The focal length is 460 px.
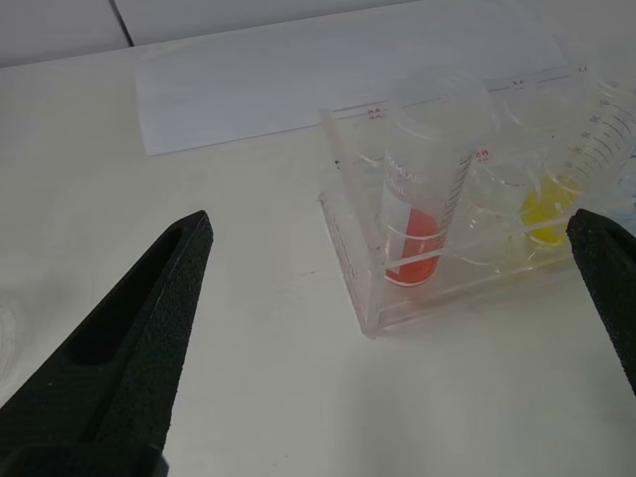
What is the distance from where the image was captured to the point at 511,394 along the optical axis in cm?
20.7

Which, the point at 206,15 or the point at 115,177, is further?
the point at 206,15

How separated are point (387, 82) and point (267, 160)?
0.10 metres

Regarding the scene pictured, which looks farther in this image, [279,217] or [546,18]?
[546,18]

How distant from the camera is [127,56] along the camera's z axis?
0.34 m

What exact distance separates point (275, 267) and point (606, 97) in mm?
171

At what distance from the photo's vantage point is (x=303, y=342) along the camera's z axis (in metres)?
0.23

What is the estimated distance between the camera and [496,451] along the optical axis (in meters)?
0.20

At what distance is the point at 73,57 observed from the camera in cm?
34.3

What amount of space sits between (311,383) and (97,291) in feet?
0.40

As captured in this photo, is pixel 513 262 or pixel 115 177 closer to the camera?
pixel 513 262

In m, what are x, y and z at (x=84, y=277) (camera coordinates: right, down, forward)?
(-0.123, 0.021, 0.250)

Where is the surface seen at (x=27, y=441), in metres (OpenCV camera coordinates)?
(-0.039, 0.027, 0.065)

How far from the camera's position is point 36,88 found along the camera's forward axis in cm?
32.7

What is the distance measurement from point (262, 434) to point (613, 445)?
0.16m

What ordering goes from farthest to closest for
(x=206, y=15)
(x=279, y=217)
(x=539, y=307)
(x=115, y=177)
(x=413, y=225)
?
(x=206, y=15), (x=115, y=177), (x=279, y=217), (x=539, y=307), (x=413, y=225)

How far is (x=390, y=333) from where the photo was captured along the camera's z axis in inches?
8.89

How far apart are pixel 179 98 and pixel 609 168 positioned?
0.26m

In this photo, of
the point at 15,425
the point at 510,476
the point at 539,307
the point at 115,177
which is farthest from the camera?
the point at 115,177

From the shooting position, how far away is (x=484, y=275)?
0.773ft

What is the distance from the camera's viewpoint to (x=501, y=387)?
0.686 feet

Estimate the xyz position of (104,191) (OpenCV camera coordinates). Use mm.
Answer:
(-125, -27, 279)

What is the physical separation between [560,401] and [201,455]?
0.17 m
